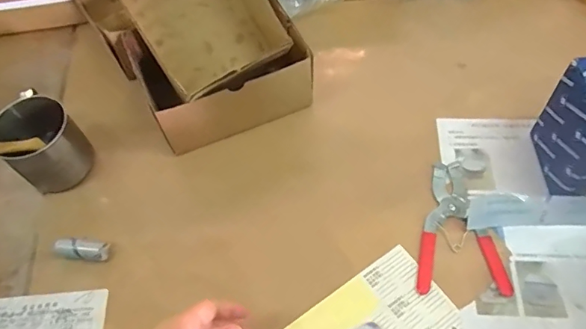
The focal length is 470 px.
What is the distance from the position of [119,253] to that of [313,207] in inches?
9.24

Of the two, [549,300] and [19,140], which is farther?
[19,140]

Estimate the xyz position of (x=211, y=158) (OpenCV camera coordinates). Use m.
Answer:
(-0.106, -0.008, 0.610)

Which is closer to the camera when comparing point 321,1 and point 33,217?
point 33,217

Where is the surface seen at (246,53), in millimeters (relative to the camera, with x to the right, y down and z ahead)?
(-62, -147, 628)

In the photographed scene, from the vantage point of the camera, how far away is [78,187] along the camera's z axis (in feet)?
1.97

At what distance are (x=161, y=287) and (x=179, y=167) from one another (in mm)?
152

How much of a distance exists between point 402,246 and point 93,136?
0.42 m

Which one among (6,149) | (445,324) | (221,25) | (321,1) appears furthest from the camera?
(321,1)

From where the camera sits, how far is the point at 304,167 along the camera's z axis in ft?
1.97

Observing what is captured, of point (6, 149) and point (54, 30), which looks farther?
point (54, 30)

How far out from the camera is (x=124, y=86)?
675 millimetres

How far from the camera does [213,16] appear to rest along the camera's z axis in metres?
0.63

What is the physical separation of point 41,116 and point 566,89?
605 mm

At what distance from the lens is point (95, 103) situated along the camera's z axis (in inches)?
26.32

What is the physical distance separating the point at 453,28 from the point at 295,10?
0.23 meters

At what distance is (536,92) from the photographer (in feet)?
2.06

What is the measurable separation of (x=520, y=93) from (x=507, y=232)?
20.8cm

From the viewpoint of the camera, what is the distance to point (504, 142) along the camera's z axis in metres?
0.60

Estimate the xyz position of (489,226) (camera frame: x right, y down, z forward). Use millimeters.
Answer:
(223, 71, 535)

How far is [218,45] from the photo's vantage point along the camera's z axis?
63.0 cm

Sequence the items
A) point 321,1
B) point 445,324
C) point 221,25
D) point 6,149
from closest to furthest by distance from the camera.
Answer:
point 445,324, point 6,149, point 221,25, point 321,1

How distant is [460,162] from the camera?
58.7cm
